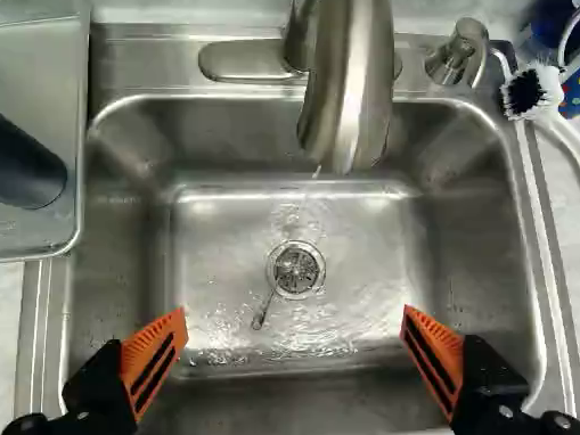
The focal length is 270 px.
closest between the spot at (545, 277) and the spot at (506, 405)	the spot at (506, 405)
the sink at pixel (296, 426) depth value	28.0 cm
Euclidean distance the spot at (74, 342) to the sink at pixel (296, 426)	25.0 cm
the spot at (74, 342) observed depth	25.9 cm
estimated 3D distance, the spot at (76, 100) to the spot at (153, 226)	20.8 cm
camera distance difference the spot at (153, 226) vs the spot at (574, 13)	15.3 cm
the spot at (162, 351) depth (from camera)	14.4 cm
